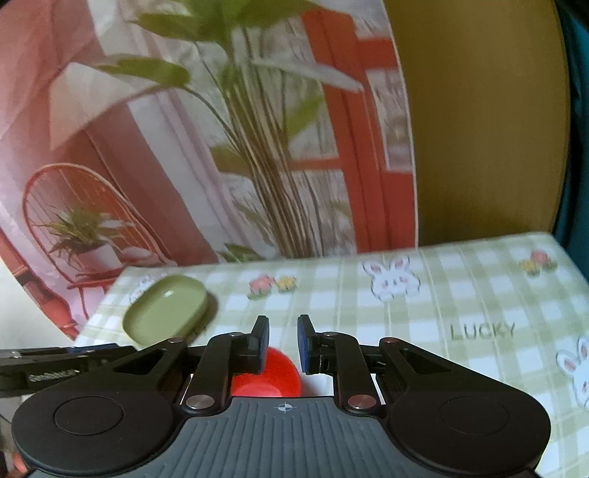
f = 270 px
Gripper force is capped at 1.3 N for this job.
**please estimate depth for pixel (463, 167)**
35.2 centimeters.

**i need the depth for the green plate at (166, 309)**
45.3 centimeters.

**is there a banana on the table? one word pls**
No

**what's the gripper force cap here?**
The gripper force is capped at 1.3 N.

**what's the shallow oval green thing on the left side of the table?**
a green plate or dish

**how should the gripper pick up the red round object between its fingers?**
Grip it gently by the rim

